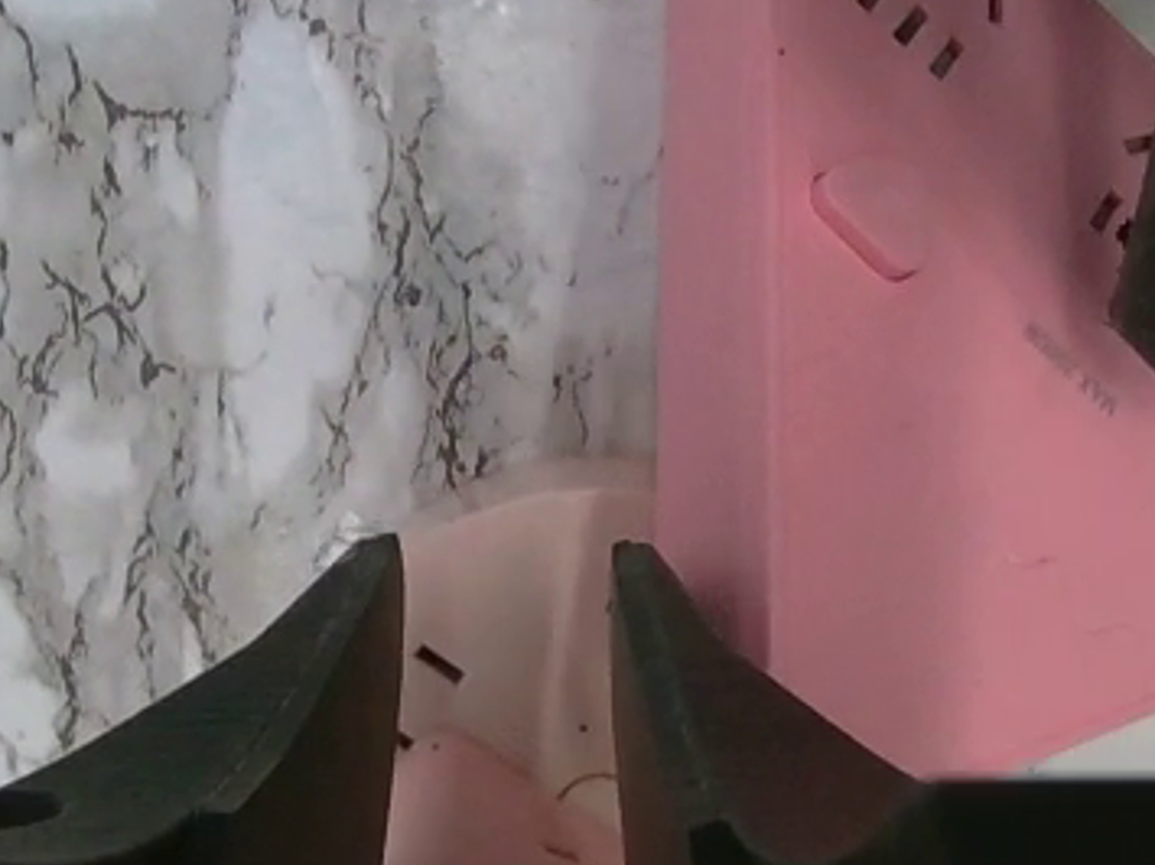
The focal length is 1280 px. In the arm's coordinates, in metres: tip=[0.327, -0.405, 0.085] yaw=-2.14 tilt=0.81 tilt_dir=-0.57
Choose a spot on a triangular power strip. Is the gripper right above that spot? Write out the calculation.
Triangular power strip: pixel (948, 508)
Where the gripper would land: (517, 526)
Gap right in the image ≈ 0.050 m
Gap up in the image ≈ 0.007 m
Image right, in the arm's axes = (cos(yaw), sin(yaw)) = (cos(-2.14), sin(-2.14)) = (-0.539, -0.842)
Image up, in the arm's axes = (-sin(yaw), cos(yaw)) = (0.842, -0.539)
Move = gap right * image right + gap up * image up = 0.050 * (-0.539, -0.842) + 0.007 * (0.842, -0.539) = (-0.021, -0.046) m
New position = tip + move = (0.327, -0.405) + (-0.021, -0.046) = (0.306, -0.451) m
Distance to move = sqrt((-0.021)^2 + (-0.046)^2) = 0.051 m
Lined up (within 0.02 m)? 0.051 >= 0.02, so no
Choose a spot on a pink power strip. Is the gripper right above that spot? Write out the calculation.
Pink power strip: pixel (505, 817)
Where the gripper would land: (517, 526)
Gap right in the image ≈ -0.002 m
Gap up in the image ≈ -0.039 m
Image right, in the arm's axes = (cos(yaw), sin(yaw)) = (cos(-2.14), sin(-2.14)) = (-0.539, -0.842)
Image up, in the arm's axes = (-sin(yaw), cos(yaw)) = (0.842, -0.539)
Move = gap right * image right + gap up * image up = -0.002 * (-0.539, -0.842) + (-0.039) * (0.842, -0.539) = (-0.032, 0.023) m
New position = tip + move = (0.327, -0.405) + (-0.032, 0.023) = (0.295, -0.382) m
Distance to move = sqrt((-0.032)^2 + 0.023^2) = 0.039 m
Lined up (within 0.02 m)? 0.039 >= 0.02, so no
